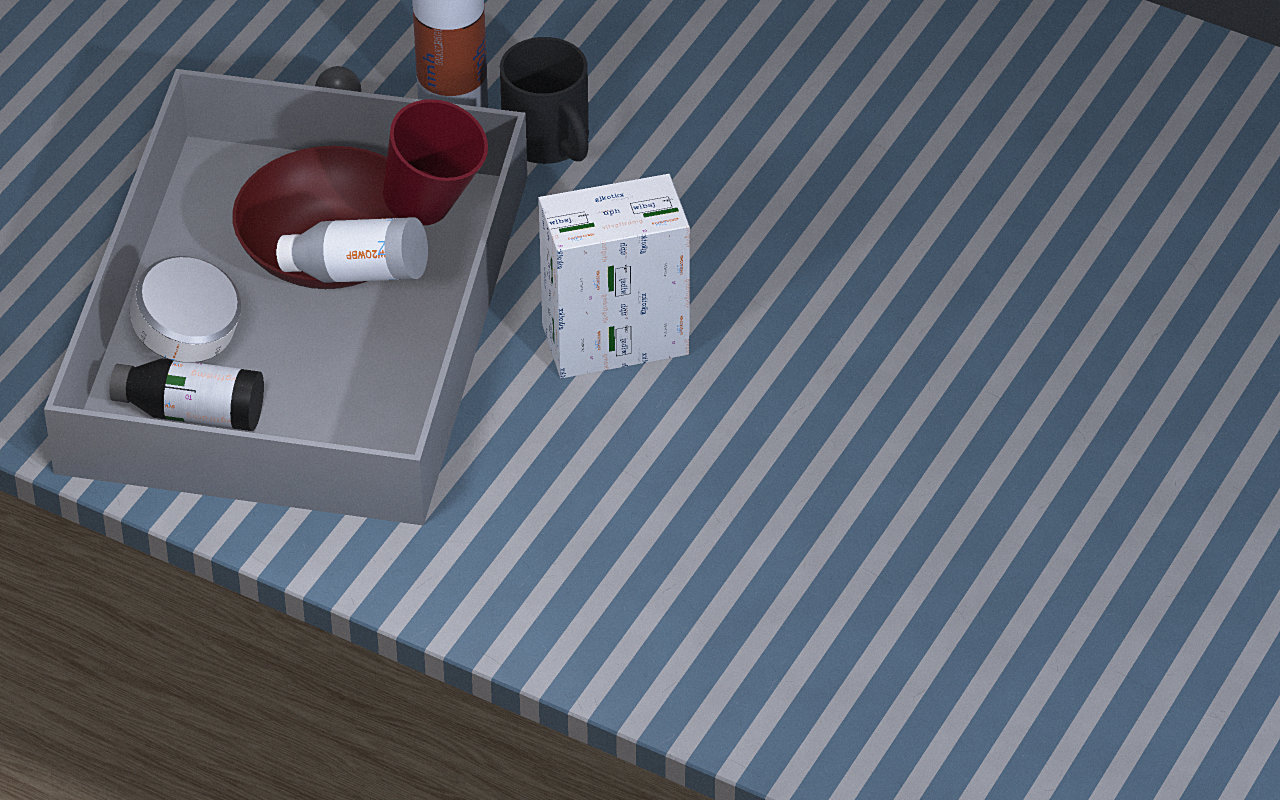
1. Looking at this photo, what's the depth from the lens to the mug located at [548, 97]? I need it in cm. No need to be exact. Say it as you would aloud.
Three hundred sixty-six centimetres
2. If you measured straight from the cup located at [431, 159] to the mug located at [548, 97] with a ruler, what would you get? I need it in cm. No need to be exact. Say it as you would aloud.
Twelve centimetres
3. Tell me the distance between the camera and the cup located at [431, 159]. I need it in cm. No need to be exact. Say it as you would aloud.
Three hundred sixty-one centimetres
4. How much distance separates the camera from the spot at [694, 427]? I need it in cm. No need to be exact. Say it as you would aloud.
Three hundred fifty-one centimetres
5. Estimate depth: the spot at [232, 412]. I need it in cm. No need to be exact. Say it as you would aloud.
Three hundred forty-seven centimetres
